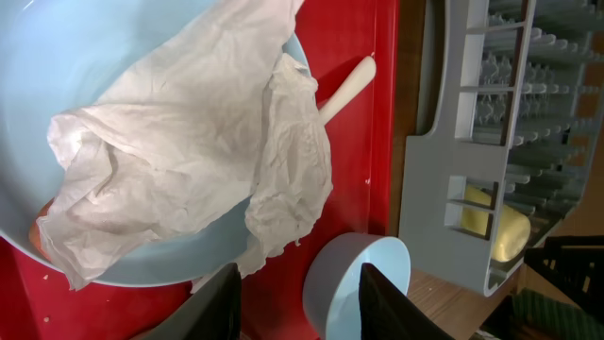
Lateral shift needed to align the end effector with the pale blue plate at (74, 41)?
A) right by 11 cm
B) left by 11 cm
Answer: B) left by 11 cm
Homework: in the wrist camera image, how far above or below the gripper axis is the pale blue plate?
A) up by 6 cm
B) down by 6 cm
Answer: A) up by 6 cm
